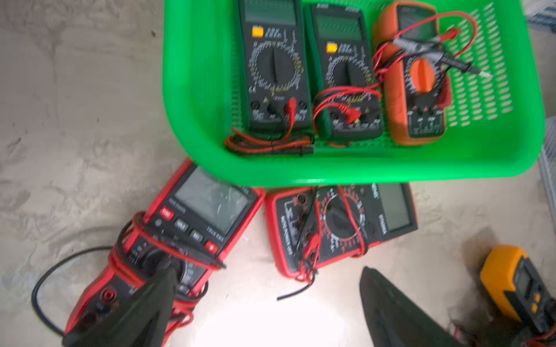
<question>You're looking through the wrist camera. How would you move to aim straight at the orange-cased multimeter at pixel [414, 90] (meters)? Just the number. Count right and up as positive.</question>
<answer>[0.178, 0.061]</answer>
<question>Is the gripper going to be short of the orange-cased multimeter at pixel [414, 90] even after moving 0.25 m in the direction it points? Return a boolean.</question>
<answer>false</answer>
